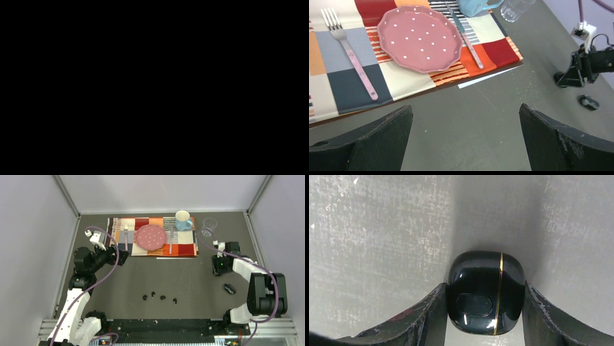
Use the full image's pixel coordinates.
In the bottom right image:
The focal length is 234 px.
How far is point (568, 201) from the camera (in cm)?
13.0
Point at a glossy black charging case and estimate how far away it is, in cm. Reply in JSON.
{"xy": [485, 293], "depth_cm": 12.8}
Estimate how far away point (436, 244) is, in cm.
14.1
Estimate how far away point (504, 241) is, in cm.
14.0
